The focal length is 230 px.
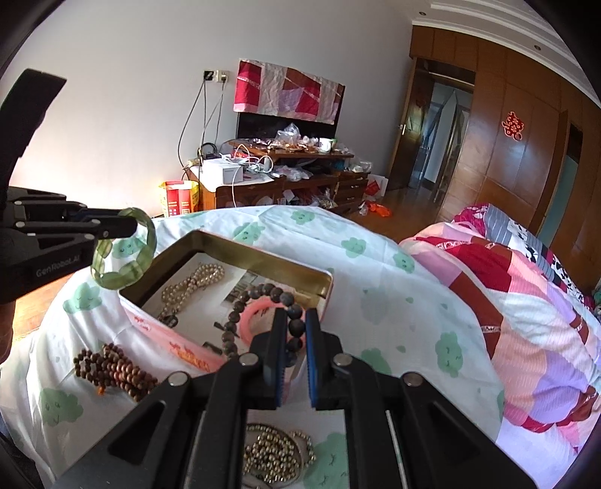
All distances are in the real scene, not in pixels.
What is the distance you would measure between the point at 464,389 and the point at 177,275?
15.32 inches

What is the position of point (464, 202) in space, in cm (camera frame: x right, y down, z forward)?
(212.8, -66.1, 222.0)

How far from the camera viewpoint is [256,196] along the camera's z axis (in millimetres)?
1290

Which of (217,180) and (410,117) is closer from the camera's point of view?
(217,180)

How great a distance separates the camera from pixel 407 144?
9.120 ft

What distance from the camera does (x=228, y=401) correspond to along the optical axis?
0.176 ft

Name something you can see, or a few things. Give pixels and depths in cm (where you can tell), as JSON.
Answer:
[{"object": "pearl strand", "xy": [192, 282]}, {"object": "dark bead bracelet", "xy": [261, 290]}, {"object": "quilted bed", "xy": [526, 293]}, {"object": "cloud-print cloth", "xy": [376, 301], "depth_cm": 30.1}, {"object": "brown bead mala", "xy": [113, 371], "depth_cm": 14.2}]

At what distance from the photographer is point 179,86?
981mm

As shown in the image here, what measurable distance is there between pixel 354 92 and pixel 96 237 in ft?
7.817

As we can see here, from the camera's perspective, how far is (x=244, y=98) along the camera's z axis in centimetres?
112.0

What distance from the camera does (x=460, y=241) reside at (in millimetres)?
644

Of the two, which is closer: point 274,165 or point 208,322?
point 208,322

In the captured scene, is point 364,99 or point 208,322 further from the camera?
point 364,99

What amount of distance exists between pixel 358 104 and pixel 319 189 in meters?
1.110

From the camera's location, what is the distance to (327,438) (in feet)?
0.495

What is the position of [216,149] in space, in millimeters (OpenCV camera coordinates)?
(-523, -726, 1388)

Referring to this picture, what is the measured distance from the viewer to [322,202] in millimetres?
1738

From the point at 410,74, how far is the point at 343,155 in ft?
7.092
